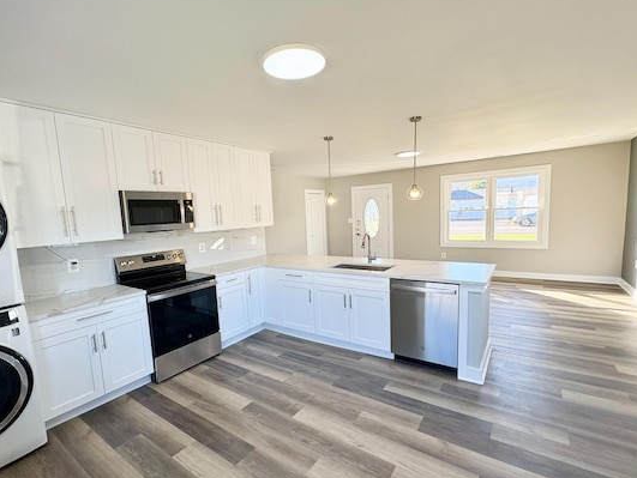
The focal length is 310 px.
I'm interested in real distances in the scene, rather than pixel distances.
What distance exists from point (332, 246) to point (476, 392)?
588 centimetres

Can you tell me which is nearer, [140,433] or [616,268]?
[140,433]

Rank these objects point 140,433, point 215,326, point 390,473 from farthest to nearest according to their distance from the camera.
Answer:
point 215,326 > point 140,433 > point 390,473

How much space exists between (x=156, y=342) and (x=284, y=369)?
1228mm

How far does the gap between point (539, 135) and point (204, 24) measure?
176 inches

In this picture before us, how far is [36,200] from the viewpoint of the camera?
2292 mm

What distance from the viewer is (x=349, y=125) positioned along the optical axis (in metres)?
3.27

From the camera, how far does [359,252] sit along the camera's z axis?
307 inches

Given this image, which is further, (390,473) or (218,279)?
(218,279)

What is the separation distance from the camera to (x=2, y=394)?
1779 mm

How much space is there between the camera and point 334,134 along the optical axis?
11.9ft

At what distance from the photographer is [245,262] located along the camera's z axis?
405cm

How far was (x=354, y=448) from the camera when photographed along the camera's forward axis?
77.5 inches

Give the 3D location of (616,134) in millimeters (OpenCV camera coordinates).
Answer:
(4243, -1482, 4708)

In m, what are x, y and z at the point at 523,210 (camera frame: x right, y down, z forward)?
(3.86, -0.53, 6.09)

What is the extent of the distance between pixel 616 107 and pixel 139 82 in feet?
13.9

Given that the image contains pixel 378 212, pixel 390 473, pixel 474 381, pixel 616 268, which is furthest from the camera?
pixel 378 212

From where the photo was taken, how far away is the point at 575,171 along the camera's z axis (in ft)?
18.6

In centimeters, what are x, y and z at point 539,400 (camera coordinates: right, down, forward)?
(169, 126, 243)

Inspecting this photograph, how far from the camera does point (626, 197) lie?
212 inches

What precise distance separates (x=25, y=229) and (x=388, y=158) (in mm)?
4910

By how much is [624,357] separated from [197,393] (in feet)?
13.2

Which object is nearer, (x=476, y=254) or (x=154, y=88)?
(x=154, y=88)
